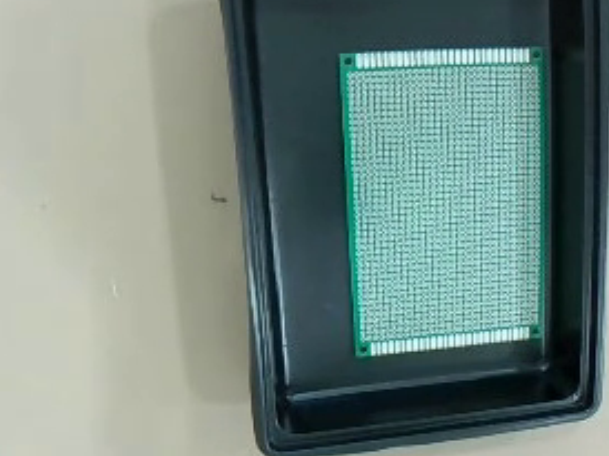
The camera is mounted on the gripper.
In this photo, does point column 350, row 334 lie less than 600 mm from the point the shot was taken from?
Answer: Yes
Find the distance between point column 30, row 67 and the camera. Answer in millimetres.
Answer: 282 mm
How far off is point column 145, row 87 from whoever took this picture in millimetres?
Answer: 288 mm
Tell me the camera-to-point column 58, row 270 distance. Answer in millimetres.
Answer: 299 mm
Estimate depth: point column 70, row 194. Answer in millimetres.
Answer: 293 mm
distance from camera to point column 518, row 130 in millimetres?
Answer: 303 mm
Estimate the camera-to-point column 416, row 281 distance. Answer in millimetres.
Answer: 313 mm
